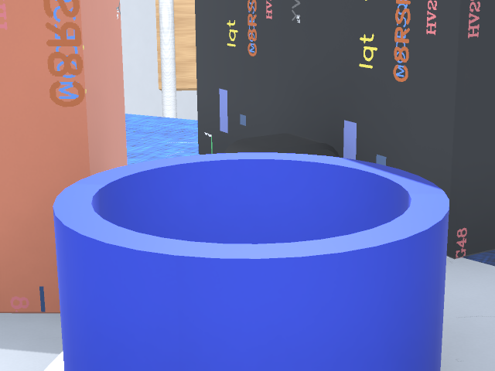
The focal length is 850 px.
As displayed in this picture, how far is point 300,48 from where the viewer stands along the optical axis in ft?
1.203

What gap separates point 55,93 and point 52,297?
0.061 meters

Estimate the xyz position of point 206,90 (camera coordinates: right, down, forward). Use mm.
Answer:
(-22, -51, 450)

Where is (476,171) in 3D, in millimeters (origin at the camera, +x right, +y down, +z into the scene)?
(80, -5, 296)

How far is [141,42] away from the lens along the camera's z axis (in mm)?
3864

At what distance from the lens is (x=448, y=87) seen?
29.1 centimetres

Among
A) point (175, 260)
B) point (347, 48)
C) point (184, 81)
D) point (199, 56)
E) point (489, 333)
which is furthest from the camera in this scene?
point (184, 81)

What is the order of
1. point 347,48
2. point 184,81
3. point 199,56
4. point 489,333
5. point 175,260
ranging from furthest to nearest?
point 184,81 > point 199,56 > point 347,48 > point 489,333 > point 175,260

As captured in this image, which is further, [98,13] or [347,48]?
[347,48]

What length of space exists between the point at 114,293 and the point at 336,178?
3.34 inches

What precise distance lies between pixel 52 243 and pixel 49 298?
0.018 meters

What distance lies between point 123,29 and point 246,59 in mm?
3465

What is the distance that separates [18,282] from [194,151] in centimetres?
23.4

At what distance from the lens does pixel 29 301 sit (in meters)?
0.255

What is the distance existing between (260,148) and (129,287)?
0.163 metres

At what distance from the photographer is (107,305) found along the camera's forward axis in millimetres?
173

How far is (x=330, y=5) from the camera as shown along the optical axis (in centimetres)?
34.3

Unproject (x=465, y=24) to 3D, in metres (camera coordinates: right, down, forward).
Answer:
(0.072, -0.053, 0.280)

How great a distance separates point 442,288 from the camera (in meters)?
0.193

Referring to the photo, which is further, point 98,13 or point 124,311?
point 98,13

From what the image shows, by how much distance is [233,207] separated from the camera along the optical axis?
0.803ft

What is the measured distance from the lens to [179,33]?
1.617m

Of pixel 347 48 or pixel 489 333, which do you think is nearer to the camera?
pixel 489 333
